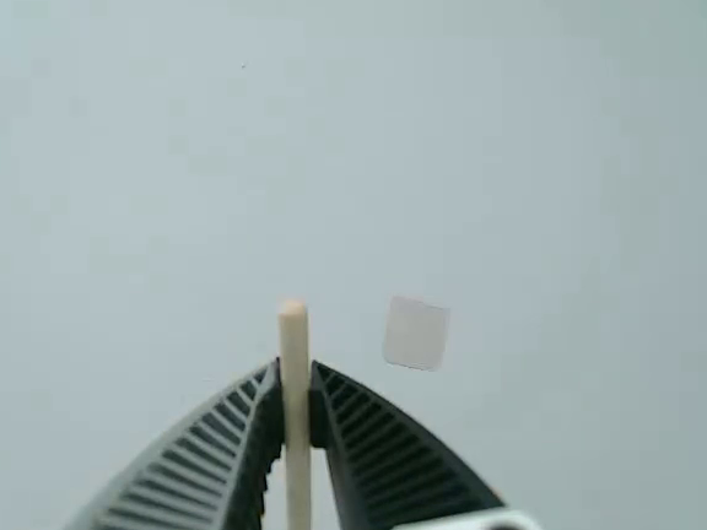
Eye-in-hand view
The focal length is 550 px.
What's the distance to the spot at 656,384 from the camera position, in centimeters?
50.9cm
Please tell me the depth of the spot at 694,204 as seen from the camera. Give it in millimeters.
500mm
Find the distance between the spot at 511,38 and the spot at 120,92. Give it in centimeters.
31.2cm
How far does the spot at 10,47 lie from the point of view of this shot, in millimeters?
400mm
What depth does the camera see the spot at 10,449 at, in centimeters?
41.1cm
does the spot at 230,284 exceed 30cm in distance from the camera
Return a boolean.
true
